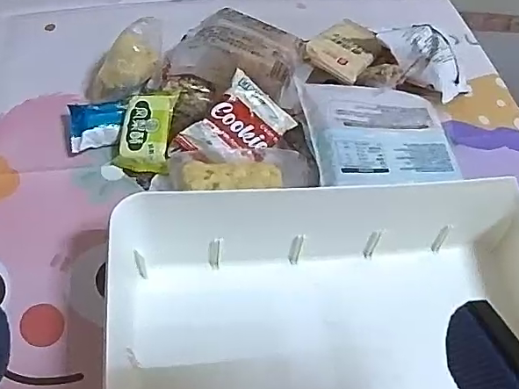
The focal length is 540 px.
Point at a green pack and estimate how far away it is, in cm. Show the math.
Position in the image: (147, 131)
Opposite edges: (138, 174), (151, 93)
Span in the image = √((151 − 138)² + (174 − 93)²) = 82 px
True span ≈ 7.0 cm
Depth = focal length × true span ÷ span in the image = 540 × 7.0 ÷ 82 = 46.1 cm
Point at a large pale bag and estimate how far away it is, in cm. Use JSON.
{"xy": [388, 144], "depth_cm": 44.3}
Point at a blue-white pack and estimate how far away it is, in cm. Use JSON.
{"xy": [94, 126], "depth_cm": 45.7}
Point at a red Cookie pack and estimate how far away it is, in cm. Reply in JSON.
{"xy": [248, 122], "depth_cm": 44.3}
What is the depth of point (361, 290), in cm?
38.9
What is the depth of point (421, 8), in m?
0.644
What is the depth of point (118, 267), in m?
0.321
